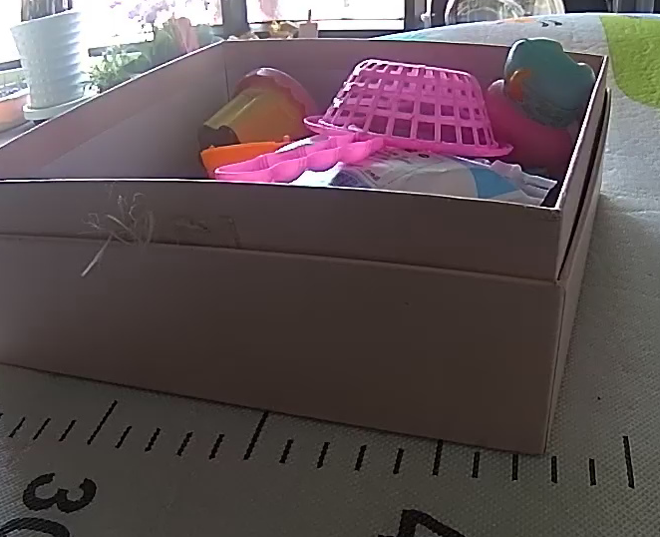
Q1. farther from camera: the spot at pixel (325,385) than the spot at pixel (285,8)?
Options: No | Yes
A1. No

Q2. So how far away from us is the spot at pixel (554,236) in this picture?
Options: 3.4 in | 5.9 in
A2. 5.9 in

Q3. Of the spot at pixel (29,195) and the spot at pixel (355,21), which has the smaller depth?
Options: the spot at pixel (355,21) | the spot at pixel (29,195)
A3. the spot at pixel (29,195)

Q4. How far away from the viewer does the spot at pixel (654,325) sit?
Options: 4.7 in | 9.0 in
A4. 9.0 in

